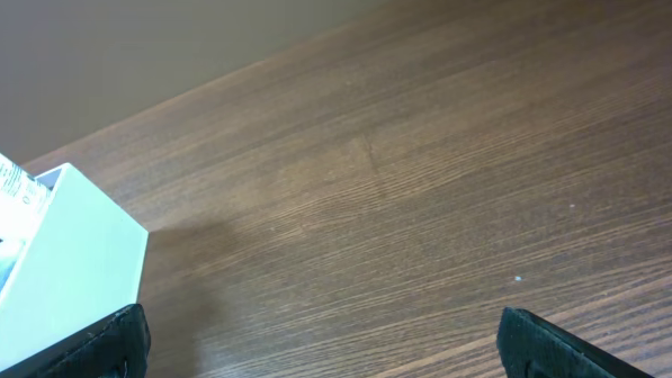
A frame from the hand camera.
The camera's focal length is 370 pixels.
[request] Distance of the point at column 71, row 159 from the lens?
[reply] 56.0 cm
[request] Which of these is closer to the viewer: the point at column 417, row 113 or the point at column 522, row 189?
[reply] The point at column 522, row 189
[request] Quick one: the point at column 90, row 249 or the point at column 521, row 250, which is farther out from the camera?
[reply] The point at column 90, row 249
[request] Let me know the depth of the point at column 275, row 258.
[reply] 29.9 cm
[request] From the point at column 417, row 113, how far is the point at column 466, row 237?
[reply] 15.6 cm
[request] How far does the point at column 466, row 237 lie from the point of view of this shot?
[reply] 25.7 cm
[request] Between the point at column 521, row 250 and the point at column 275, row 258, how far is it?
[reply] 18.2 cm
